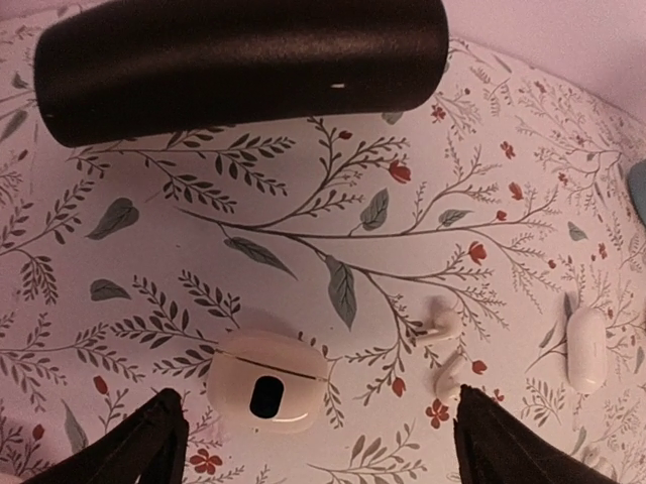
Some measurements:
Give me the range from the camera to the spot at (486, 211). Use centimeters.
22.5 cm or so.

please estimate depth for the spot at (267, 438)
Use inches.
About 5.8 in.

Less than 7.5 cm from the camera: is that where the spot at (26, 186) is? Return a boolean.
False

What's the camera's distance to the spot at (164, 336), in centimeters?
I'd estimate 15.3 cm.

